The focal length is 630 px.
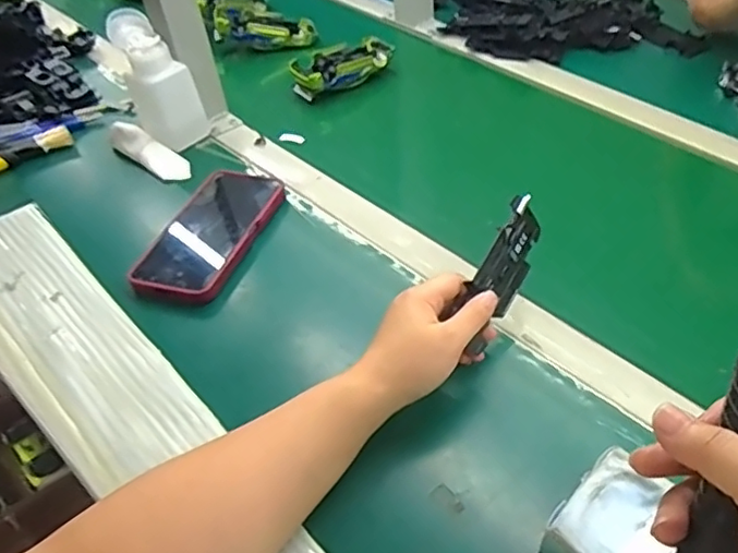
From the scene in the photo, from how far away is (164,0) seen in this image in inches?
27.06

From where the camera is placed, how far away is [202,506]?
36.1 centimetres

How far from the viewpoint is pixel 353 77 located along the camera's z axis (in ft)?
2.634

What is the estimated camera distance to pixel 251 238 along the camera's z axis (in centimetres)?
60.9

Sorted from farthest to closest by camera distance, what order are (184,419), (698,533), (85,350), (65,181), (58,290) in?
(65,181), (58,290), (85,350), (184,419), (698,533)

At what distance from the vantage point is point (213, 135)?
755mm

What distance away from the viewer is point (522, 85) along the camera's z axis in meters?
0.870

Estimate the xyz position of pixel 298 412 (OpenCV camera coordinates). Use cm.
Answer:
(-4.3, 8.9, 40.7)

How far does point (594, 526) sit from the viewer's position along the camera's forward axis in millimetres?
352

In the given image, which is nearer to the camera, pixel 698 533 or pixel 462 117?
pixel 698 533

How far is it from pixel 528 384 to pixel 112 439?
0.305 meters

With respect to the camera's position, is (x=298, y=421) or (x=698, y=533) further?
(x=298, y=421)

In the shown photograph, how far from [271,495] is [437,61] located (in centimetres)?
66.9

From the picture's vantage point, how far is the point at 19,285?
598 millimetres

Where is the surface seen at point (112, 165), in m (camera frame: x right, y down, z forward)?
(-0.276, -0.117, 0.756)

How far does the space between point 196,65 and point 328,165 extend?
0.619ft

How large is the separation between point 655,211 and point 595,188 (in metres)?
0.087

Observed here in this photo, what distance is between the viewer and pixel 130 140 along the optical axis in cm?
72.3

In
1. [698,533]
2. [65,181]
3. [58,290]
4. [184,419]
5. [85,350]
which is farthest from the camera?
[65,181]

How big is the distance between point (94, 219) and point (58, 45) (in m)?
0.328

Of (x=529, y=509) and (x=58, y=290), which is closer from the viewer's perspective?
(x=529, y=509)

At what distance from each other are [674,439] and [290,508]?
239 mm

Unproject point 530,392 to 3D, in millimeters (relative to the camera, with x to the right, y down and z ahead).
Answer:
(122, 87, 453)
